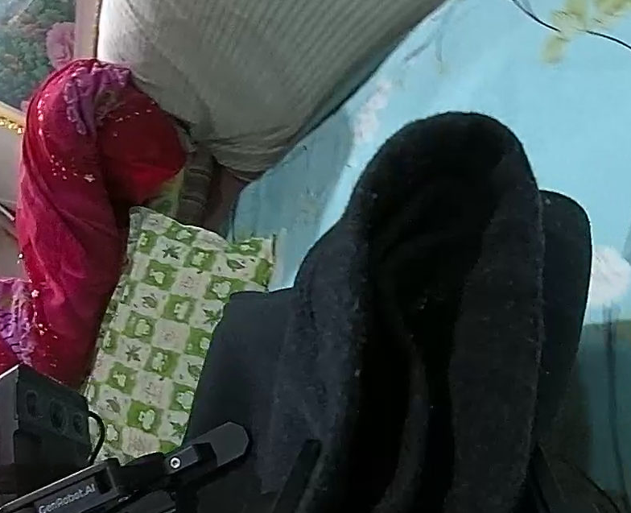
Range to pixel [132, 374]? A rough figure will do.
About 58 centimetres.
How do the green checked pillow at [175, 310] and pixel [167, 208] compare, which is closer to the camera?
The green checked pillow at [175, 310].
How far apart are pixel [163, 163] and pixel [237, 130] in real space, point to point? A rough figure will do.
About 11 centimetres.
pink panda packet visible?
Nope.
